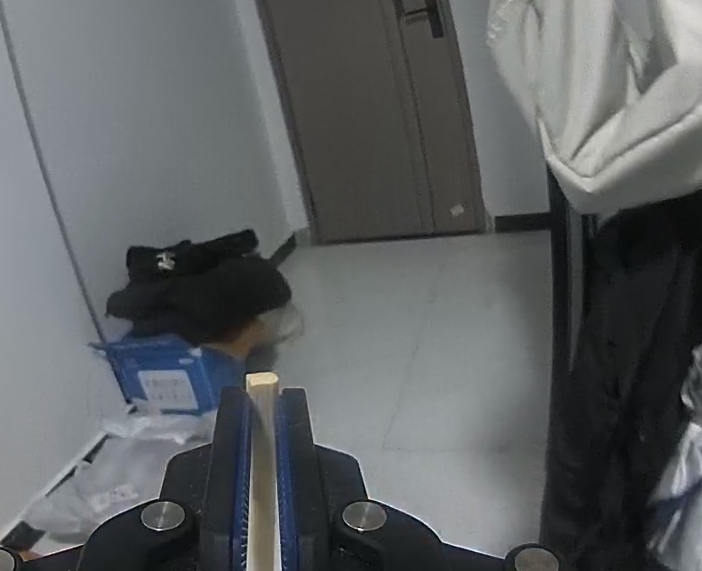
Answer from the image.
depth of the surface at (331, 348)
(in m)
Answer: 1.80
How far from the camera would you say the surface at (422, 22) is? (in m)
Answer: 2.17
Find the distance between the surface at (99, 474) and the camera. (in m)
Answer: 1.12
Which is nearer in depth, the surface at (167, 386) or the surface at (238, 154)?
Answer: surface at (167, 386)
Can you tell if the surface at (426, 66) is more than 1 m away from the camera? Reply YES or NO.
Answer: YES.
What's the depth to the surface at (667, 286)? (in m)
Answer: 0.38
